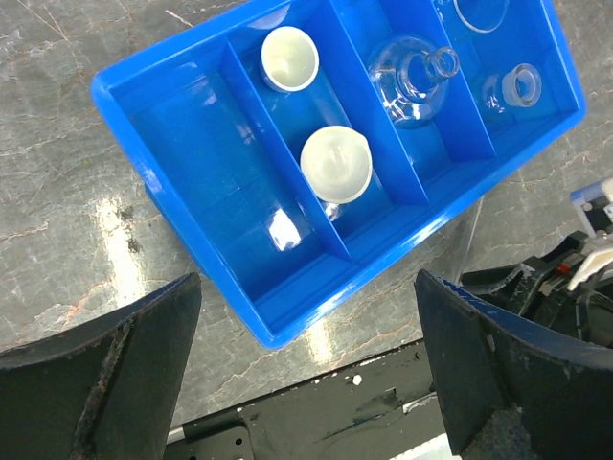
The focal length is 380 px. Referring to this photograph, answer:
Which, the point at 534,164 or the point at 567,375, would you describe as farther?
the point at 534,164

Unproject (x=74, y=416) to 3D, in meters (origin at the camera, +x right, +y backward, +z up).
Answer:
(-0.045, -0.070, -0.035)

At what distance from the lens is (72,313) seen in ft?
0.93

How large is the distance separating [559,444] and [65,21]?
352mm

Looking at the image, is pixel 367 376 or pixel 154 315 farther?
pixel 367 376

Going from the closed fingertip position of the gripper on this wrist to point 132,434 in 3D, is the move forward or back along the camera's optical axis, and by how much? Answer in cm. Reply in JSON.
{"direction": "back", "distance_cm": 5.7}

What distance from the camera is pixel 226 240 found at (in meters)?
0.32

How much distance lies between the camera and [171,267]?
12.07 inches

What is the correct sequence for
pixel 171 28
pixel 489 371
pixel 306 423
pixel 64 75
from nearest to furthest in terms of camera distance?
pixel 489 371 < pixel 64 75 < pixel 171 28 < pixel 306 423

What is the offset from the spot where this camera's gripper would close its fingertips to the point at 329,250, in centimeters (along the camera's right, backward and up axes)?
(1.7, -17.6, 0.2)

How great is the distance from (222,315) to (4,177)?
0.19 meters

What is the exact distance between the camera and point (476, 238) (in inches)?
16.16

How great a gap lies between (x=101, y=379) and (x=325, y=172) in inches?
10.24

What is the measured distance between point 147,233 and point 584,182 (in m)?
0.50

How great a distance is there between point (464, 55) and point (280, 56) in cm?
19.6

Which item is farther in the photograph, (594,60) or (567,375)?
(594,60)

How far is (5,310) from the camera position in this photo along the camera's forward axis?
0.27 meters

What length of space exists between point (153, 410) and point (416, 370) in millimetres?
346

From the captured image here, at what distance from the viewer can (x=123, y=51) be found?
0.28 metres

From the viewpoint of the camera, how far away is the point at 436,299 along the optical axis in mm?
124

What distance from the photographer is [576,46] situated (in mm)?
434

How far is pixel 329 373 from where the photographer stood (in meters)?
0.36

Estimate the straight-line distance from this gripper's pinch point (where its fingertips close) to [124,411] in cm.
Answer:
7.8

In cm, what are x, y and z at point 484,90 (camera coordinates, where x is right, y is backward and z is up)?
(15.1, -32.8, 12.4)

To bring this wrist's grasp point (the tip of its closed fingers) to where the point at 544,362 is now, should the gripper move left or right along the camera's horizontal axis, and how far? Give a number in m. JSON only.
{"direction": "right", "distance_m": 0.043}

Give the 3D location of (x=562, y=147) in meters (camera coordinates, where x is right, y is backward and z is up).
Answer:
(0.299, -0.443, 0.100)

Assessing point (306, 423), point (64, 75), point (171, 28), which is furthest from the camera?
point (306, 423)
